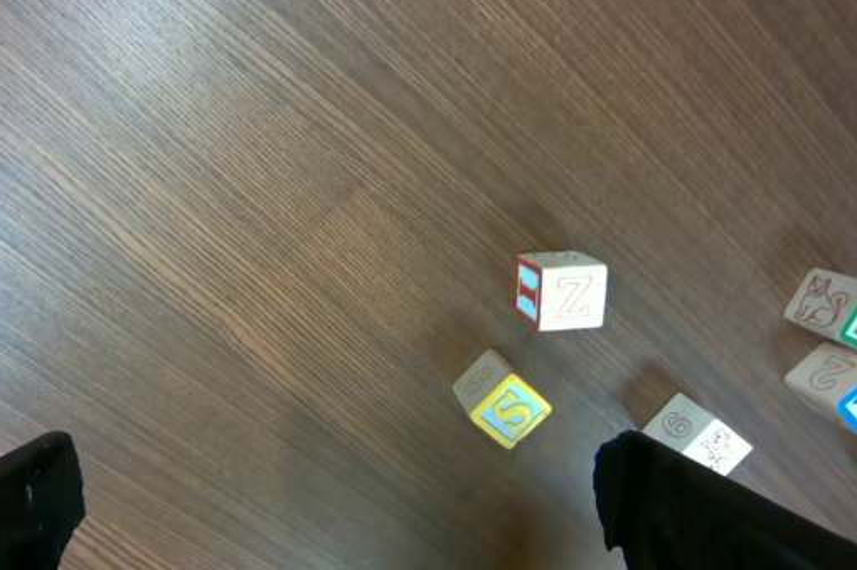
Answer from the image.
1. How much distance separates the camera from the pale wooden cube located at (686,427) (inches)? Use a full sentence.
Seen from the camera, the pale wooden cube located at (686,427) lies at a depth of 10.8 inches.
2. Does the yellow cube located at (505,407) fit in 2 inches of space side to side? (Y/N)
Y.
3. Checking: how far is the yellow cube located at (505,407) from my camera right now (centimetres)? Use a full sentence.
The estimated depth of the yellow cube located at (505,407) from the camera is 25.4 centimetres.
